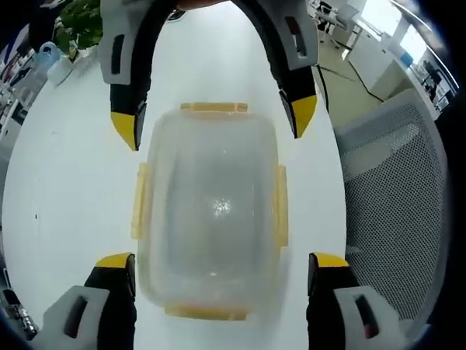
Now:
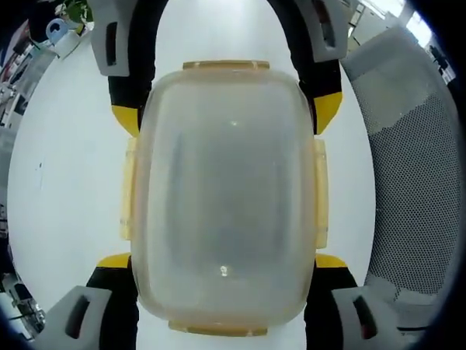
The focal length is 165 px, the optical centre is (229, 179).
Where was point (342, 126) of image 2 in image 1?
[320, 226]
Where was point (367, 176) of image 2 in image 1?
hidden
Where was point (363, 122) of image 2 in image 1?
[345, 212]
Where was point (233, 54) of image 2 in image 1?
[214, 141]
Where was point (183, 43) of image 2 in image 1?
[163, 115]
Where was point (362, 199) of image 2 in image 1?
hidden
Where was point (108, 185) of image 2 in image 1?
hidden
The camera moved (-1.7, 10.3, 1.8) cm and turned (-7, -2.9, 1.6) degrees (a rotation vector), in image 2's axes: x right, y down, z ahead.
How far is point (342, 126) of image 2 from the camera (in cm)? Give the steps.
In image 1: (320, 226)
Lens distortion: too large to triangulate
Estimated depth ≈ 16.6 cm
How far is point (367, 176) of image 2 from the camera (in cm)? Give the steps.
In image 1: hidden, so can't triangulate
Estimated depth ≈ 15.5 cm
